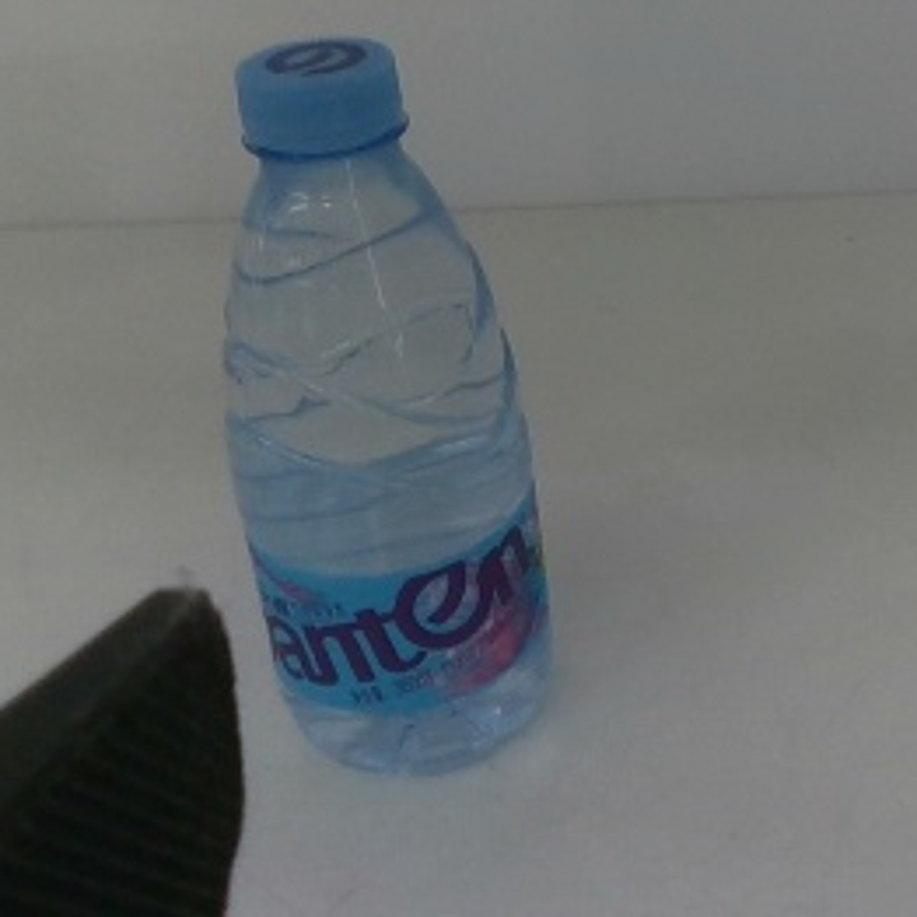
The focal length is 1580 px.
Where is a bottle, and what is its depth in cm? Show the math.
Location: (379, 449)
Endpoints: (298, 43), (442, 767)
Apparent size = sqrt((442 - 298)^2 + (767 - 43)^2) = 738 px
True size: about 16.6 cm
Depth = focal length * true size / apparent size = 1580 * 16.6 / 738 = 35.5 cm
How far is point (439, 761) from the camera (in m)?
0.363
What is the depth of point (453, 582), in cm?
34.2
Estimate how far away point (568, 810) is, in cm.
35.3
